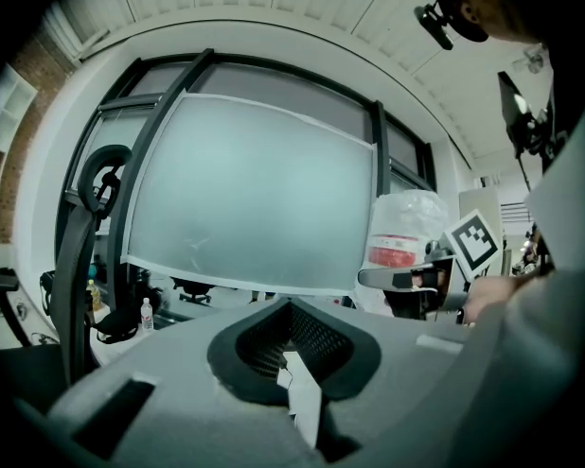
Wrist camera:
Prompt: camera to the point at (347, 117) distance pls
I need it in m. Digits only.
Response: 0.975

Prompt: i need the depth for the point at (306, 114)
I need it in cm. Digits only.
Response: 87.9

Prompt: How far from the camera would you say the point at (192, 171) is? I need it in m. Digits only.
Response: 0.696

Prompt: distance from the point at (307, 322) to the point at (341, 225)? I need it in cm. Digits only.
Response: 93.7

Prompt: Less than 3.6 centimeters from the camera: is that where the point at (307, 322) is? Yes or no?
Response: No.

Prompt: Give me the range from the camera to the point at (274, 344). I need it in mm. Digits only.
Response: 88

